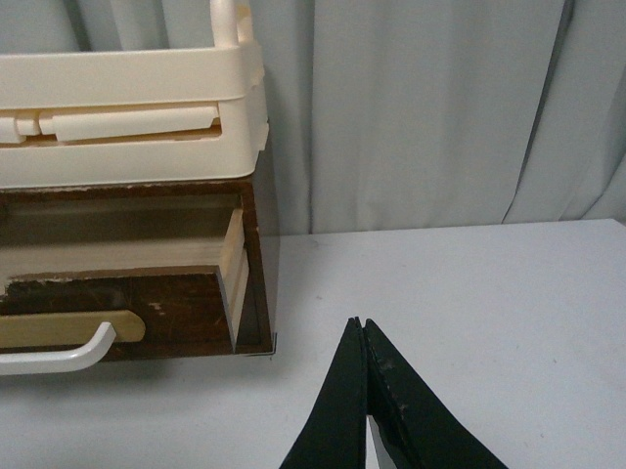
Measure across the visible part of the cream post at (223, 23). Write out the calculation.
Real size ≈ 1.9 cm
Endpoints: (211, 24), (235, 23)
Apparent size = √((235 - 211)² + (24 - 23)²) = 24 px
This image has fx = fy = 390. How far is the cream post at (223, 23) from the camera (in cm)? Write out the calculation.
Distance = focal length × real size / apparent size = 390 × 1.9 / 24 = 30.9 cm
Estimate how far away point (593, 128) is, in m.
0.60
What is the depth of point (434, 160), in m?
0.62
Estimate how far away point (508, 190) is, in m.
0.66
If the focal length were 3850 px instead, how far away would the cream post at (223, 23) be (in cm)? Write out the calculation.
Distance = focal length × real size / apparent size = 3850 × 1.9 / 24 = 304.8 cm
